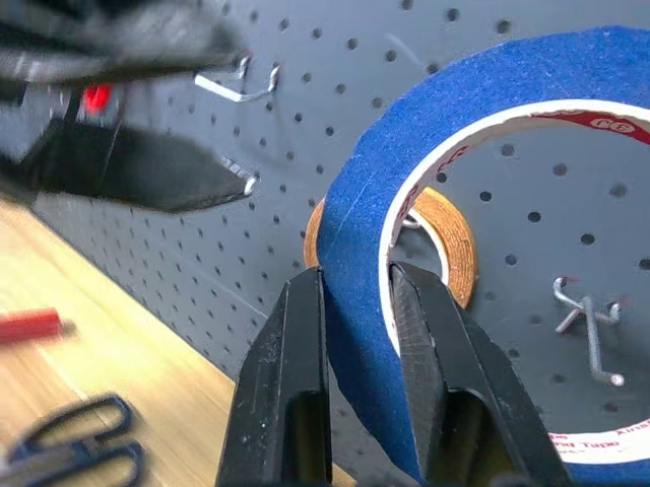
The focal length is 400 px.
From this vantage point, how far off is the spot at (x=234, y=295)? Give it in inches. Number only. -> 12.9
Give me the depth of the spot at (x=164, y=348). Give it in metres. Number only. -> 0.380
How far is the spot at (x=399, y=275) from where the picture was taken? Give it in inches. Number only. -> 3.7
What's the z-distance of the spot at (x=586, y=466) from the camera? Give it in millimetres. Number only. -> 90
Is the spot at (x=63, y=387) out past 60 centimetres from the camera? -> no
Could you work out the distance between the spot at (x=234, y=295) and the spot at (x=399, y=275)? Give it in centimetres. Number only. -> 25.2
